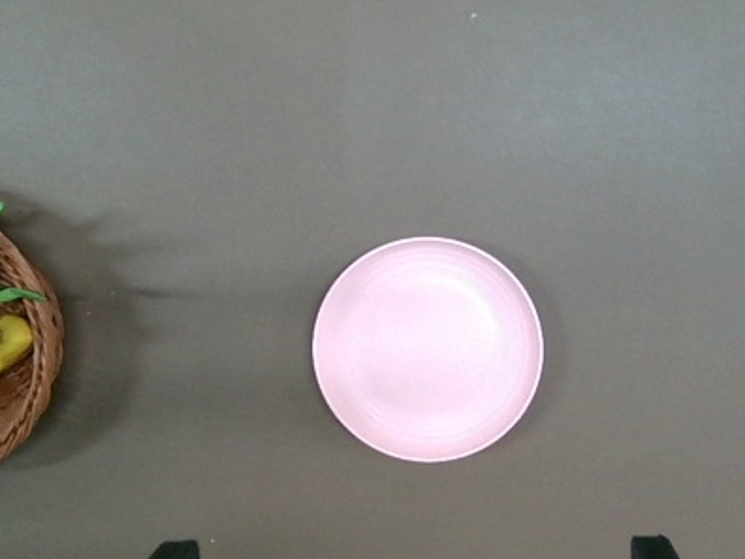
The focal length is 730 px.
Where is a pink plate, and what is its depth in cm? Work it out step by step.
Pixel: (429, 341)
Opposite edges: (347, 269), (508, 430)
Span in the image = √((508 - 347)² + (430 - 269)²) = 228 px
Real span ≈ 19.7 cm
Depth = focal length × real span / span in the image = 730 × 19.7 / 228 = 63.1 cm
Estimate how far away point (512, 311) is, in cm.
63.1
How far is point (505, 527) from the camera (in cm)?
67.0
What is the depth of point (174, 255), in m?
0.639
